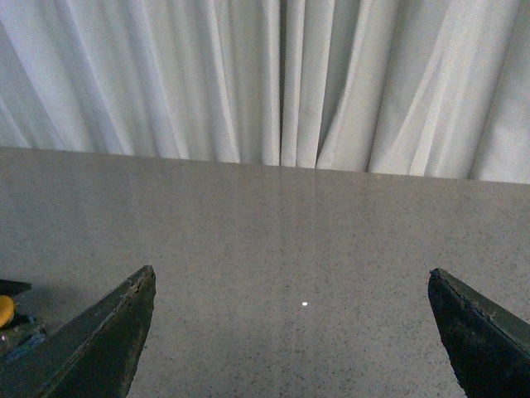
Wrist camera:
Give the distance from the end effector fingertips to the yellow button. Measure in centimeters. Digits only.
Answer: 33.7
